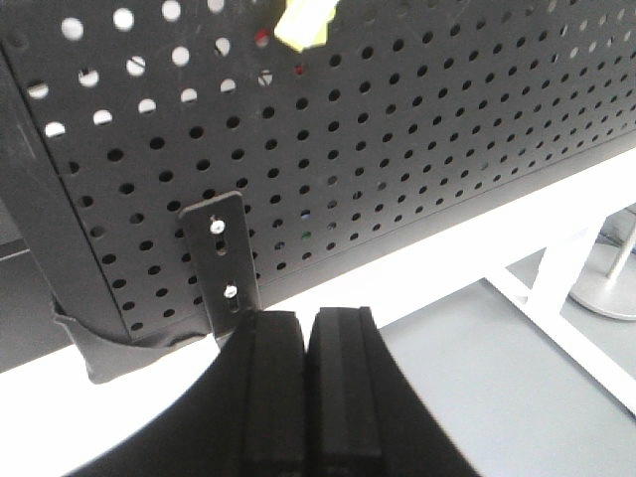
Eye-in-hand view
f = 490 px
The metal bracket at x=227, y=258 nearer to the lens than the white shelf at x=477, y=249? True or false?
true

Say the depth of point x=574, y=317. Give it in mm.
roughly 1293 mm

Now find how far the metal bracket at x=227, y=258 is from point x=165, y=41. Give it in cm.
roughly 10.8 cm

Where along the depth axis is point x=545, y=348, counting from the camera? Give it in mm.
roughly 1237 mm

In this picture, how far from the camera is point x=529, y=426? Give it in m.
roughly 1.083 m

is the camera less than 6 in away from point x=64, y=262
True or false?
false

